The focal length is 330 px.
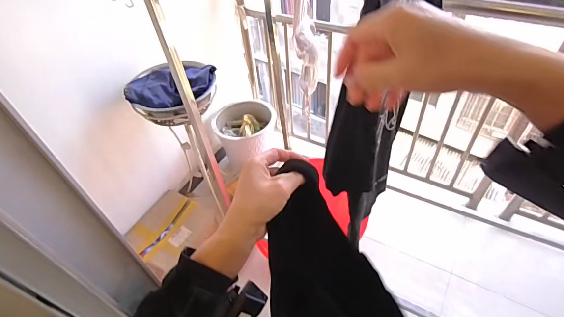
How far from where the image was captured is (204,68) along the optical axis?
1.257 metres

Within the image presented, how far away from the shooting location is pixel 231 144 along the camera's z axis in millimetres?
1736

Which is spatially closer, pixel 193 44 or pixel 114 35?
pixel 114 35

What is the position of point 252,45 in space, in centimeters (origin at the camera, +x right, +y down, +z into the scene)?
(-15.3, -59.2, 173.0)

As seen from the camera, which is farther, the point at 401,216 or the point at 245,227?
the point at 401,216

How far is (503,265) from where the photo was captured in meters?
1.295

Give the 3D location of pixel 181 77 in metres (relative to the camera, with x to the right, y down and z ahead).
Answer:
(-0.273, -0.220, 0.898)

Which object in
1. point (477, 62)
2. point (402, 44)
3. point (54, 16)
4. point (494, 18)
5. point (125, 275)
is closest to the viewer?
point (477, 62)

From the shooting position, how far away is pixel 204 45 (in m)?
1.663

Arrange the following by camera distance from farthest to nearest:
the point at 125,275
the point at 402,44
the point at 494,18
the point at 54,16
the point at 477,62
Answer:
the point at 494,18 → the point at 54,16 → the point at 125,275 → the point at 402,44 → the point at 477,62

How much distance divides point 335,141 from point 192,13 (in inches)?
54.10

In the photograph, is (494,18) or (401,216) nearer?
(494,18)

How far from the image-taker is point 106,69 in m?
1.304

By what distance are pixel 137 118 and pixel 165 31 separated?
42.6 centimetres

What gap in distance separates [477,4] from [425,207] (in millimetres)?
860

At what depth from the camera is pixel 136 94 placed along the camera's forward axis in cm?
119.0

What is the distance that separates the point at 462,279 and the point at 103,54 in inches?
68.01

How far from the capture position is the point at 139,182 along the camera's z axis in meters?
1.548

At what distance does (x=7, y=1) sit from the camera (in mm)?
952

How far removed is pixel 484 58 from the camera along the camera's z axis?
19.8cm

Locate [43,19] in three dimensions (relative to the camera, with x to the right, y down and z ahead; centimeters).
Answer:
(-76.3, -44.4, 105.8)

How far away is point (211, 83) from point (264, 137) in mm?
583

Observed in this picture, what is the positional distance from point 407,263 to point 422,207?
287mm
